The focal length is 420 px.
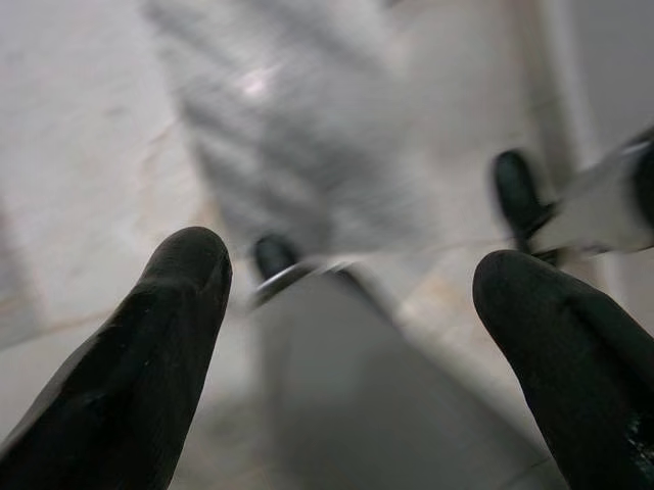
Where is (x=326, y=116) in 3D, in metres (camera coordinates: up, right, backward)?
(0.193, -0.004, -0.613)

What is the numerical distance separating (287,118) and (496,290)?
0.562 meters

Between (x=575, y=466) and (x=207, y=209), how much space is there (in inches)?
23.49

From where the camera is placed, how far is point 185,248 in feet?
0.302

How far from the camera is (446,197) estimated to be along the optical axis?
2.084ft

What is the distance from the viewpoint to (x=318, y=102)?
2.004ft

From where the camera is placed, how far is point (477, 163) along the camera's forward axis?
24.93 inches

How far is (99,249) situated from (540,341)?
0.654 meters

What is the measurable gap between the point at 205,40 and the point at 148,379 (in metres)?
0.639

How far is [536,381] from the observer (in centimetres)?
7.9

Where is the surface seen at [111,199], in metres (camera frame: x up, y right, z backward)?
(0.070, -0.318, -0.606)

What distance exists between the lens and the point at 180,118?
60.2 centimetres

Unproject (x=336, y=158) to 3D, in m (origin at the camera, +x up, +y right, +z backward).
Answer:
(0.132, 0.011, -0.620)

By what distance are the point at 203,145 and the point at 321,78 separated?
19.9cm

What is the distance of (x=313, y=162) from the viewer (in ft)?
2.029

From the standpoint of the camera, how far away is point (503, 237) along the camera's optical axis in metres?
0.646

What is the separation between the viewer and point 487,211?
2.102ft

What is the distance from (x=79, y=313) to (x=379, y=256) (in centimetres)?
45.8
